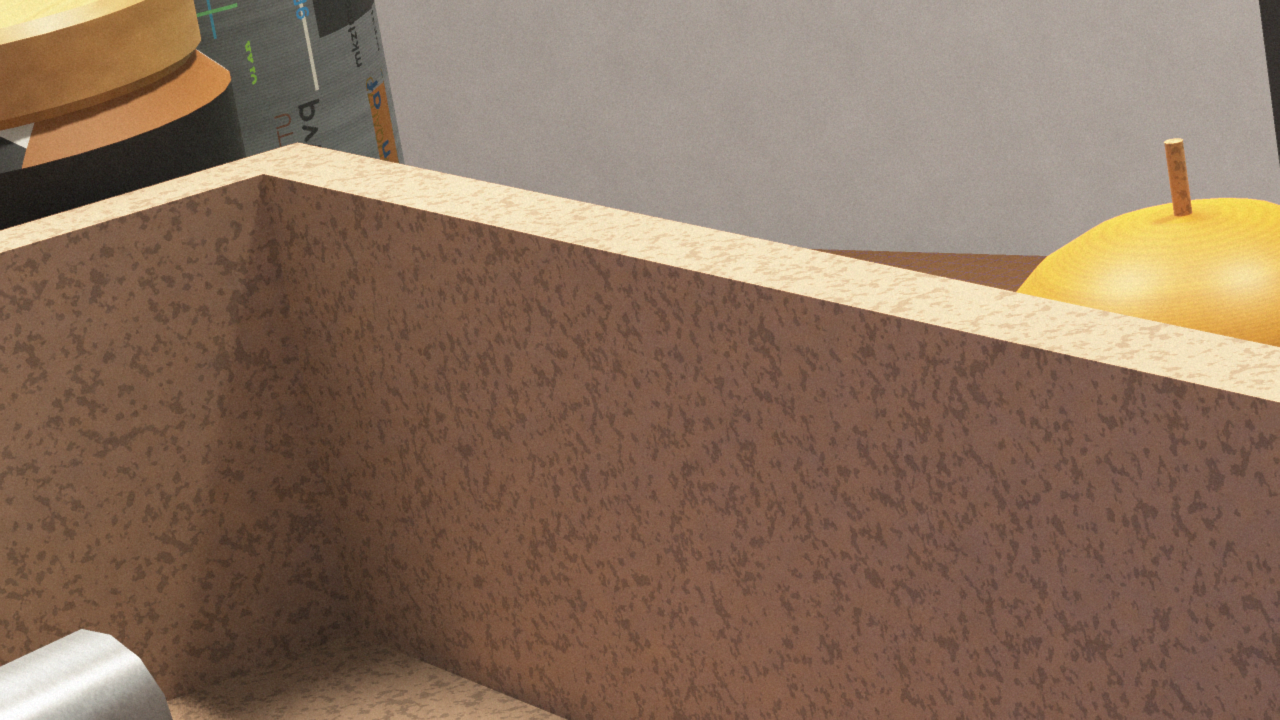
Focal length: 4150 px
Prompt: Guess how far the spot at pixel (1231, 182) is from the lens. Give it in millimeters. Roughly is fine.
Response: 3859 millimeters.

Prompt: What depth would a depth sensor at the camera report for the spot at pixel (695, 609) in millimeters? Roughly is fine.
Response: 537 millimeters.

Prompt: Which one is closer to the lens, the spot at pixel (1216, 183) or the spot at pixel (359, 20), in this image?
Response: The spot at pixel (359, 20).

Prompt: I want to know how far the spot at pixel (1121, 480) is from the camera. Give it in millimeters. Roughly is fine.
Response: 450 millimeters.

